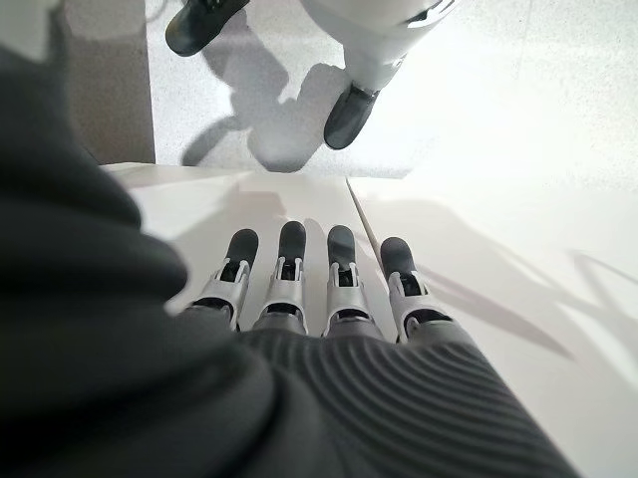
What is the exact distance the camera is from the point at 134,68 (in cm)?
52.8

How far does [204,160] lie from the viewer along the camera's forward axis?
22.36 inches

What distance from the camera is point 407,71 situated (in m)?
0.516

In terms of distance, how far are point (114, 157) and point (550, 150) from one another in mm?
807

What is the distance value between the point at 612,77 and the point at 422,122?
32.5 centimetres

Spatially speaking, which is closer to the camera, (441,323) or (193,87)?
(441,323)

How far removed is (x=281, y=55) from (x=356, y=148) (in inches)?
8.17

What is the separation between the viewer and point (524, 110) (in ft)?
1.699

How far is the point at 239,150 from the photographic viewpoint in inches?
22.02

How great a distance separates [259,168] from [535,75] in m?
0.505

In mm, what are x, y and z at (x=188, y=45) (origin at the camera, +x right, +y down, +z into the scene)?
(-173, -325, 485)

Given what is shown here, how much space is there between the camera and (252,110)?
21.28 inches

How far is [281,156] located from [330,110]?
12.0cm

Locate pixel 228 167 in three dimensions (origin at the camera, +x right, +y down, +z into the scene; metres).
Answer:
(-0.126, -0.144, 0.568)

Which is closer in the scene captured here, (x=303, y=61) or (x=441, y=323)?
(x=441, y=323)

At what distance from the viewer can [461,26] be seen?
492 millimetres

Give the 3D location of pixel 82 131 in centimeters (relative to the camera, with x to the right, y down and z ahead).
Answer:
(-40.2, -21.0, 55.8)

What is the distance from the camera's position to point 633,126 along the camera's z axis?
50.4 cm

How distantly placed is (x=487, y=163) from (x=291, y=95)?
1.249ft

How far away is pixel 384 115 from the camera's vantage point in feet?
1.766
